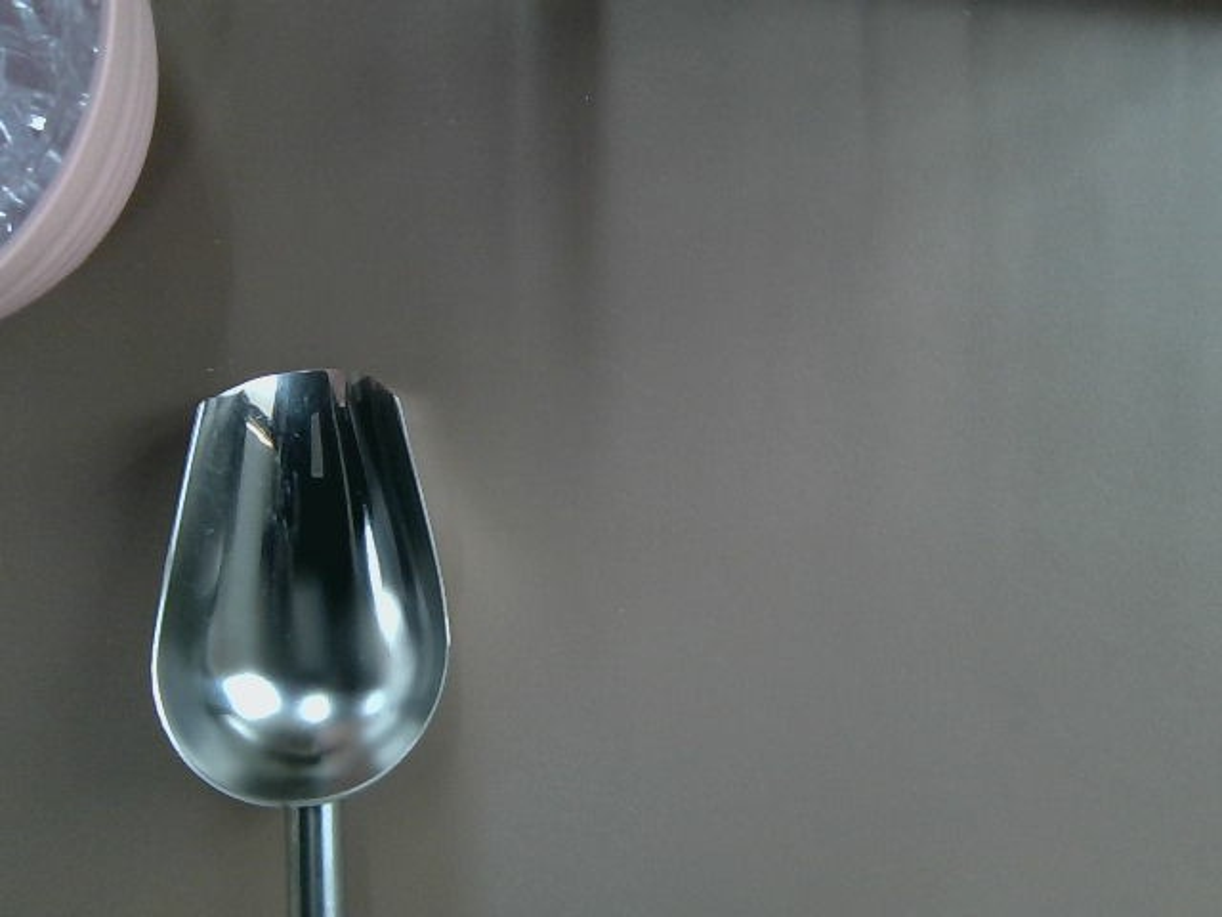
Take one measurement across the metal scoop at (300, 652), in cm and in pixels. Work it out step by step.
Actual size ≈ 14.8 cm
Endpoints: (276, 807), (344, 376)
Size in pixels = √((344 − 276)² + (807 − 376)²) = 436 px
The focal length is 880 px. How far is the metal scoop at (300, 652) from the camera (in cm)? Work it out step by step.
Depth = focal length × actual size ÷ size in pixels = 880 × 14.8 ÷ 436 = 29.9 cm
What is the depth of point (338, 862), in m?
0.300
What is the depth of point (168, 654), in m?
0.297
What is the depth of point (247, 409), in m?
0.312
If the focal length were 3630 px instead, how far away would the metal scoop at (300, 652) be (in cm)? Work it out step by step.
Depth = focal length × actual size ÷ size in pixels = 3630 × 14.8 ÷ 436 = 123.2 cm
